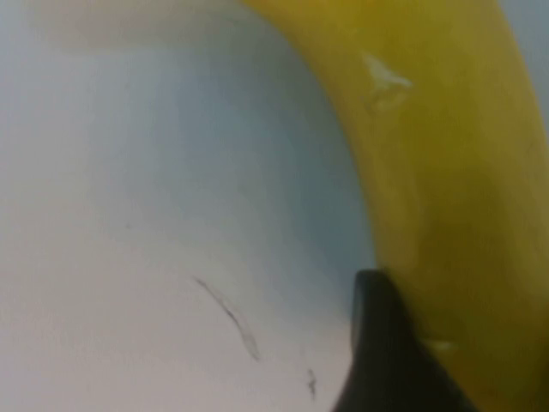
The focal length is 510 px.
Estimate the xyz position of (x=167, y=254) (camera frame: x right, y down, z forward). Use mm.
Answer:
(-24, 10, 123)

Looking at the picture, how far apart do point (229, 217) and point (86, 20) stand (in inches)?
2.19

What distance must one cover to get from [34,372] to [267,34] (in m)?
0.10

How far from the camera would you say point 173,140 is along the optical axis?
12.2cm

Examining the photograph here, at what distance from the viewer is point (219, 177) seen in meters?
0.12

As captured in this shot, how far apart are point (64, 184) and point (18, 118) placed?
0.058 feet

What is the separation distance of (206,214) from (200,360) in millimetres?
35

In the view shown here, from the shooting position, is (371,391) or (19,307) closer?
(371,391)

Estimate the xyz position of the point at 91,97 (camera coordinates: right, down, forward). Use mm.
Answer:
(-40, -26, 119)

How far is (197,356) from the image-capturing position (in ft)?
0.41

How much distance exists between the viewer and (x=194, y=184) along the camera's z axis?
0.12 metres

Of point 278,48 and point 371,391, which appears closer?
point 371,391

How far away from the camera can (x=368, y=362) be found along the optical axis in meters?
0.08

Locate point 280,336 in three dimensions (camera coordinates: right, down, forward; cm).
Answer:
(0.3, 3.1, 12.7)

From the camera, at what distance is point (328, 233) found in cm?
12.8

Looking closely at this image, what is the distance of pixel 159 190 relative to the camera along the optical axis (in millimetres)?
122

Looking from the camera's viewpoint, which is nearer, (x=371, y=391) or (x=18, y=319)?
(x=371, y=391)

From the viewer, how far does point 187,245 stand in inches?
4.85

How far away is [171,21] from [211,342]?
7.6 centimetres

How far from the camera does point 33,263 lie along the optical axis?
119 mm
